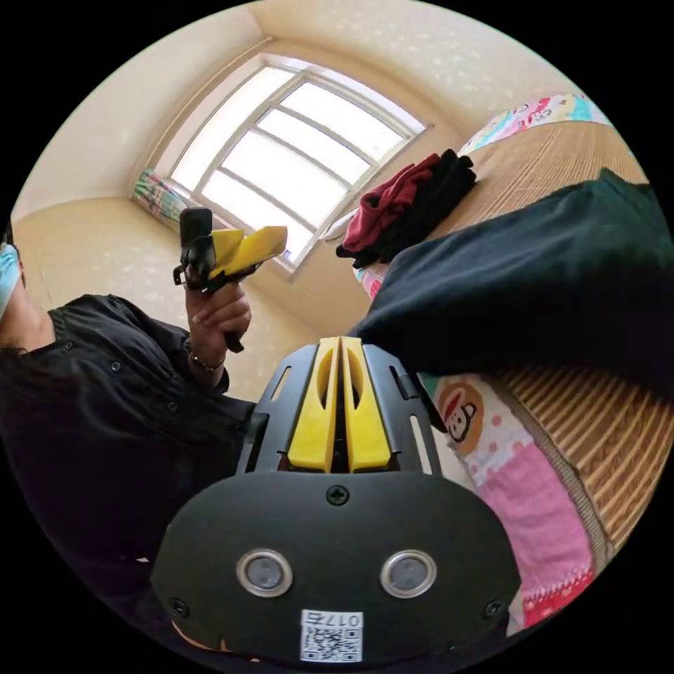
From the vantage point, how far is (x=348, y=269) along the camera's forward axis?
1461mm

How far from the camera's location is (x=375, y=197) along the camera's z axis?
1.285 ft

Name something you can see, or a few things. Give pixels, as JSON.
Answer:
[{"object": "patterned sheet", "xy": [505, 477]}, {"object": "window", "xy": [281, 161]}, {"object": "pants", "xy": [519, 281]}]

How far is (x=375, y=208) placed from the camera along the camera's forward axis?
1.275ft

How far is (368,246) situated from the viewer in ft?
1.618
